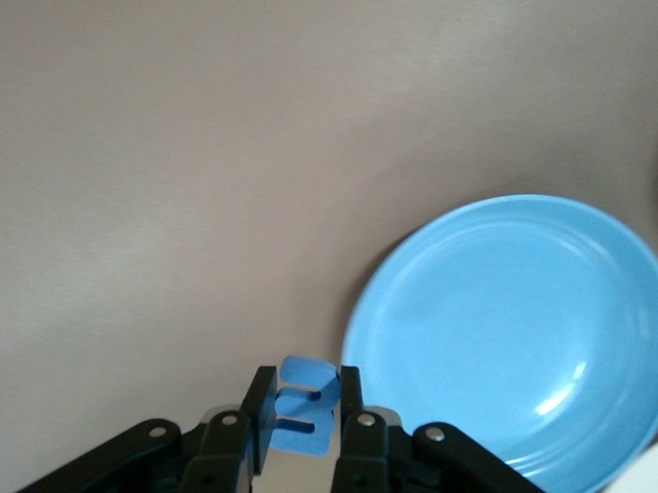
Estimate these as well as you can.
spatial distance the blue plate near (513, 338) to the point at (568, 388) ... 2.1in
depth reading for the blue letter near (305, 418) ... 6.0in
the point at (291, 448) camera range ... 6.0in
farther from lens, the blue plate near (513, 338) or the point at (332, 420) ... the blue plate near (513, 338)
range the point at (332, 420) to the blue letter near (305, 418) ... 0.4in
